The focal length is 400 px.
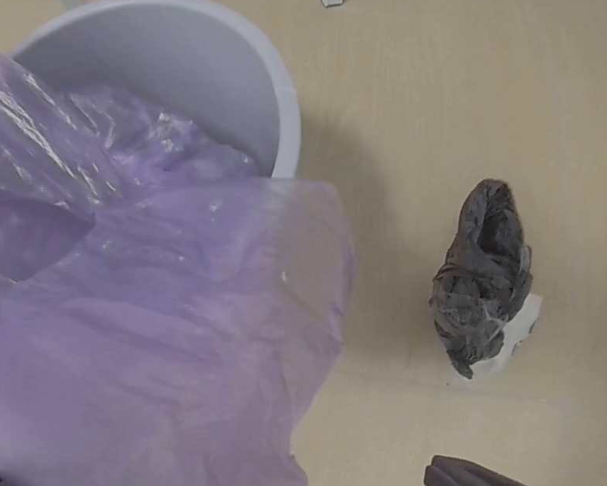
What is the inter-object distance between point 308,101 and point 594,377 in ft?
1.53

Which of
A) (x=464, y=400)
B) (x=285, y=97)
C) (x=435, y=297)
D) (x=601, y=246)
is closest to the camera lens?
(x=285, y=97)

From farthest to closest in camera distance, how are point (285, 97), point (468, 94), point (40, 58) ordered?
1. point (468, 94)
2. point (40, 58)
3. point (285, 97)

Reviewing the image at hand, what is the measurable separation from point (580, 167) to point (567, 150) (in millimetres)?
27

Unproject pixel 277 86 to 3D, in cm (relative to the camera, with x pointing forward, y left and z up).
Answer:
(21.0, 1.3, 8.4)

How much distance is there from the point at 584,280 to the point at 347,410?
1.037ft

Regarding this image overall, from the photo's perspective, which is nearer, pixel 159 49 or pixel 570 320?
pixel 159 49

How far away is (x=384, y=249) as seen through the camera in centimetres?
43.6

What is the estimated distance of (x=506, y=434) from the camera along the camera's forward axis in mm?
382

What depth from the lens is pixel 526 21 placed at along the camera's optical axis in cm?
55.4

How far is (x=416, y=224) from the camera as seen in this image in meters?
0.45

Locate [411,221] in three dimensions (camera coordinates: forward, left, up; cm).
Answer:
(44.7, -12.0, 2.4)

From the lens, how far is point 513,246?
28.2 cm

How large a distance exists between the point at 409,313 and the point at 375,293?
40mm

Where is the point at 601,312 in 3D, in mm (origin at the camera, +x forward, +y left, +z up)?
(424, -353, -75)

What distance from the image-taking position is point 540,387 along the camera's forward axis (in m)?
0.40

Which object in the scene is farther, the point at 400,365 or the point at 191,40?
the point at 400,365

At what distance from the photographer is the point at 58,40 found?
0.770ft

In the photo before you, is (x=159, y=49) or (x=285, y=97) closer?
(x=285, y=97)

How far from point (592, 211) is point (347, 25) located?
40.0 cm

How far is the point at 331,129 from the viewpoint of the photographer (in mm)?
478

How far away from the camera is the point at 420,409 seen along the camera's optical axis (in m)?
0.39

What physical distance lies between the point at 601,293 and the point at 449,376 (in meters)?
0.22
